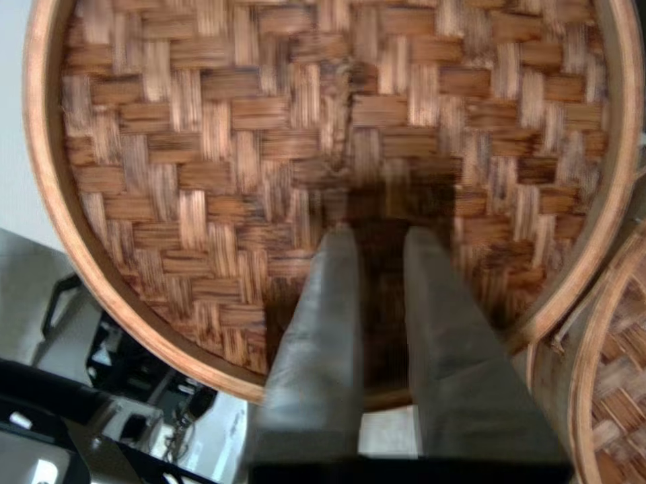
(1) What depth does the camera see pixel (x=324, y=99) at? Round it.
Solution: Roughly 0.19m.
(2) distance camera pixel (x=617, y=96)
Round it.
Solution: Roughly 0.19m.
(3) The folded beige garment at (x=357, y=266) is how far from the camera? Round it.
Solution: No folded beige garment in view.
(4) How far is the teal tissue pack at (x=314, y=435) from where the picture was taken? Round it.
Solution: Can't see any teal tissue pack.
